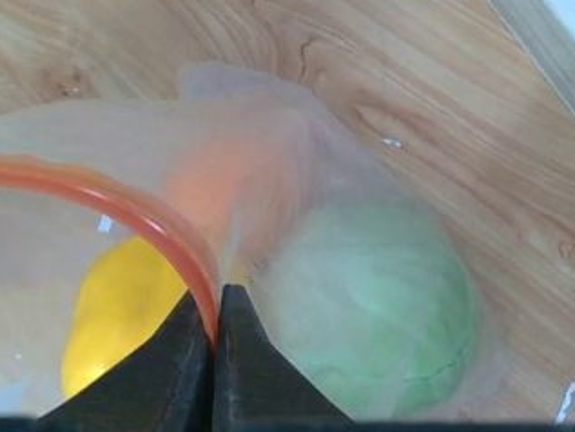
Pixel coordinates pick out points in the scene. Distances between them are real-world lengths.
The spot at [487, 224] and the spot at [363, 140] sit about 8 centimeters from each other.
From the lens, the spot at [15, 371] is about 37 centimeters away.
The distance from the camera to the spot at [213, 111] exceeds that to the spot at [378, 258] by 10 centimeters.
The range from the camera to the spot at [487, 224] is 36 centimeters.
Measured from the camera, the farther of the spot at [554, 414] and the spot at [439, 309] is the spot at [554, 414].
The distance from the camera to the spot at [363, 140] is 37 centimeters.
